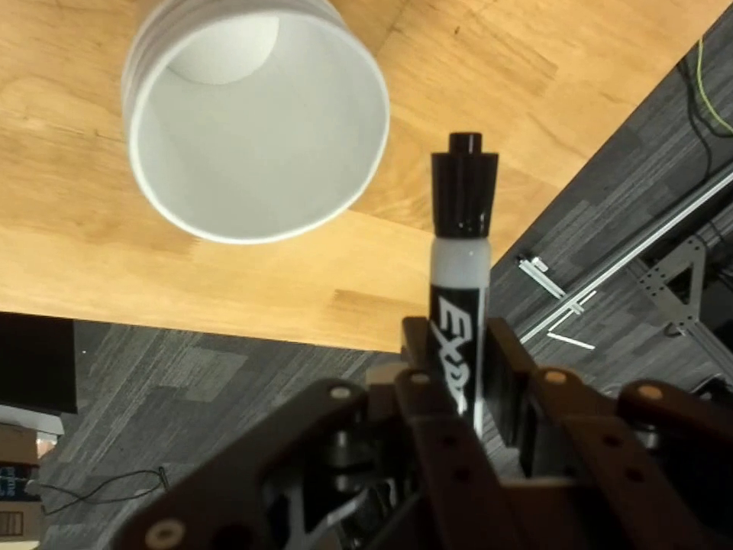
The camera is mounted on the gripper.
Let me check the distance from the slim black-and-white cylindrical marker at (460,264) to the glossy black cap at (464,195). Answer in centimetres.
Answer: They're about 1.9 centimetres apart.
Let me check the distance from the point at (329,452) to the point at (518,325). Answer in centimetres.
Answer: They're about 254.5 centimetres apart.
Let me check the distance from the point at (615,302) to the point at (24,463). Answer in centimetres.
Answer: They're about 243.5 centimetres apart.
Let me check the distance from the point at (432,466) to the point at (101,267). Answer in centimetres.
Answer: They're about 33.9 centimetres apart.
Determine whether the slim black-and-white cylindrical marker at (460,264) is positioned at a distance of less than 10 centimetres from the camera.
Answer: No
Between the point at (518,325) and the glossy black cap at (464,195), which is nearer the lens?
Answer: The nearer one is the glossy black cap at (464,195).
